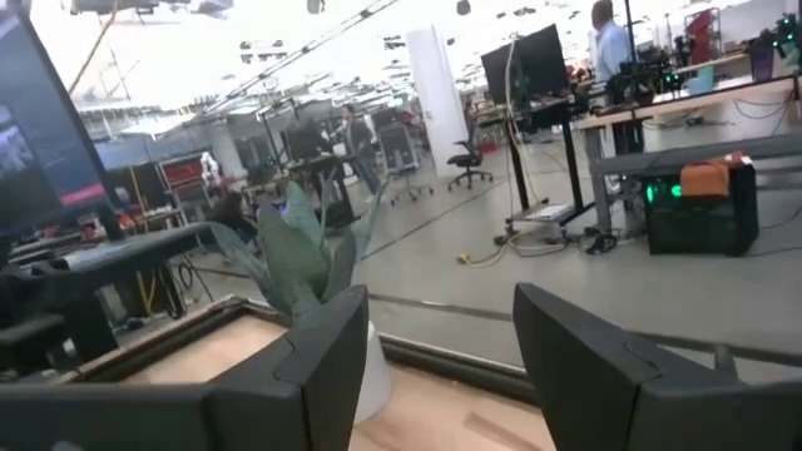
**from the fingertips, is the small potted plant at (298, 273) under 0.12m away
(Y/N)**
N

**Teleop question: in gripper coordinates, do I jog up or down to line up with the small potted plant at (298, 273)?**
down

